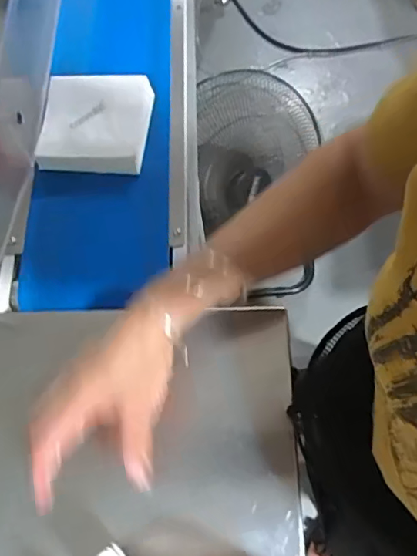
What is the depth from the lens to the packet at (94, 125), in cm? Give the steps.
Opposite edges: (42, 125), (149, 125)
Physical span across the line of sight ≈ 12.4 cm
Span in pixels = 149 − 42 = 107 px
Focal length ≈ 500 px
Distance = focal length × physical span ÷ span in pixels = 500 × 12.4 ÷ 107 = 57.9 cm
